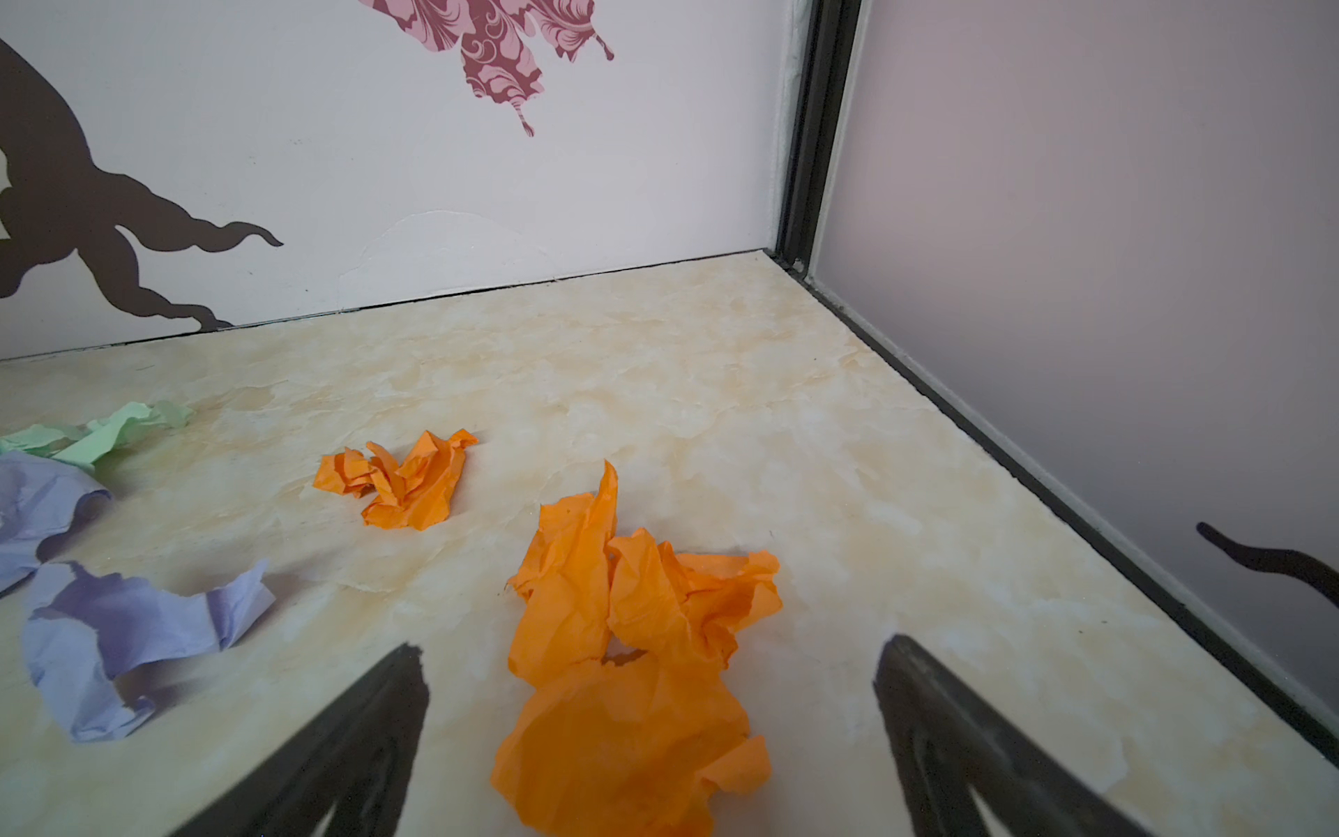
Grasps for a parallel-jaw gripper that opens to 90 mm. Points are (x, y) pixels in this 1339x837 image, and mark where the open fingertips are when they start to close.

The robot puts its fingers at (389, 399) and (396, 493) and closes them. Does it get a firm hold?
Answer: No

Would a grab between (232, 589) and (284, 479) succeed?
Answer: No

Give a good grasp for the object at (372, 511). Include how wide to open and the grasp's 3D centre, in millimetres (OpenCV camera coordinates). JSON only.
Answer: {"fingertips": [[396, 435], [404, 551]], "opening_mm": 81, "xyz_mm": [-130, 43, 244]}

